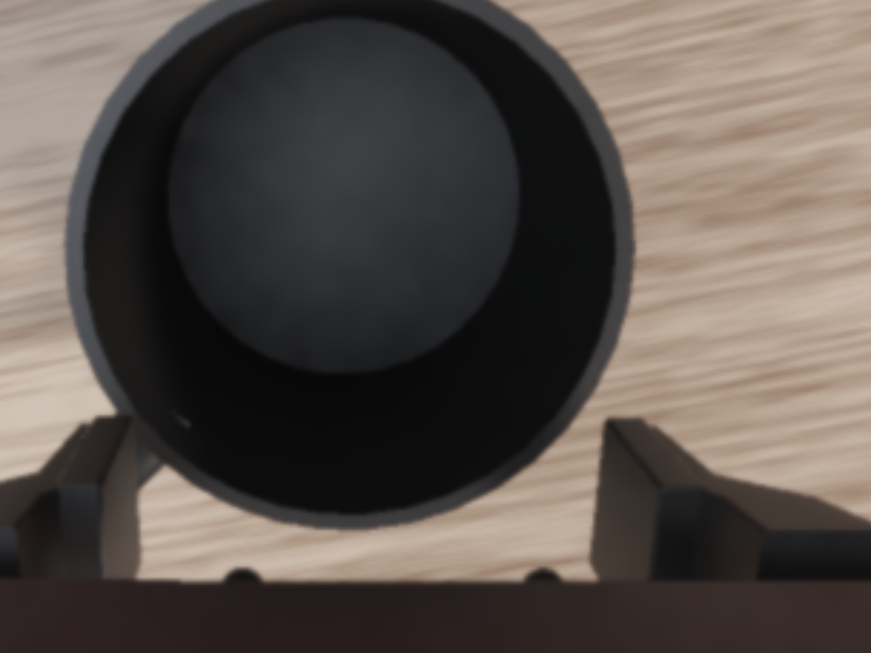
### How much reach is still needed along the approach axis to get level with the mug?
9.9 cm

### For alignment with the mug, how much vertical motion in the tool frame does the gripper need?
Up 2.1 cm

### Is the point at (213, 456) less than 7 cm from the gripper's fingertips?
Yes

